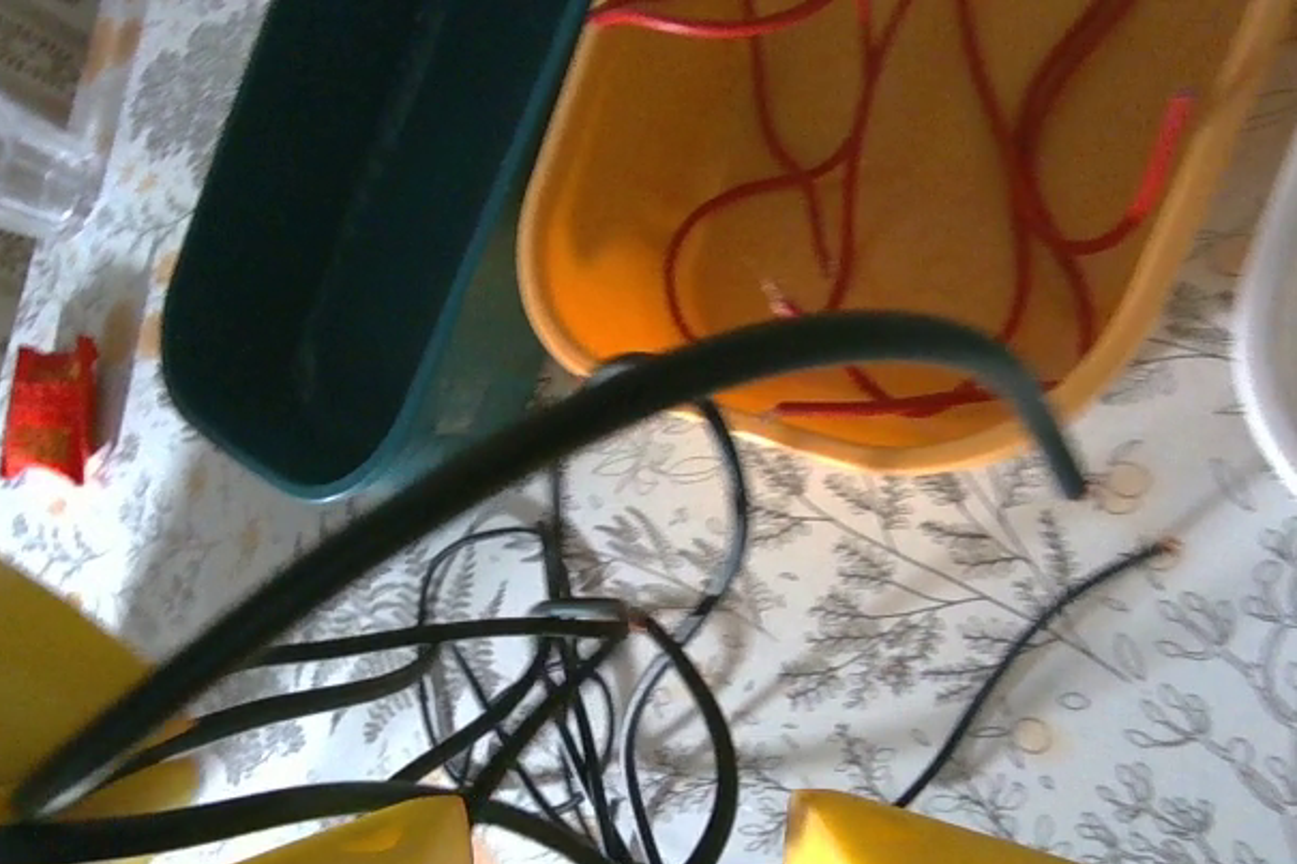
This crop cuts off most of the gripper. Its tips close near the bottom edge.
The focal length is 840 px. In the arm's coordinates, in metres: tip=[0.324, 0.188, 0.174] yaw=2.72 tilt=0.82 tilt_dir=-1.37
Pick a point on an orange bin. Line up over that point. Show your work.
Orange bin: at (657, 129)
Where the gripper would land: (934, 740)
Error right in the image ≈ -0.058 m
Error up in the image ≈ 0.186 m
Image right, in the arm's axes = (cos(yaw), sin(yaw)) = (cos(2.72), sin(2.72)) = (-0.912, 0.409)
Image up, in the arm's axes = (-sin(yaw), cos(yaw)) = (-0.409, -0.912)
Move = error right × image right + error up × image up = -0.058 × (-0.912, 0.409) + 0.186 × (-0.409, -0.912) = (-0.023, -0.193) m
Target = tip + move = (0.324, 0.188) + (-0.023, -0.193) = (0.301, -0.005) m
Distance to move = √((-0.023)² + (-0.193)²) = 0.194 m
Lined up before moving (within 0.02 m)? 0.194 ≥ 0.02, so no
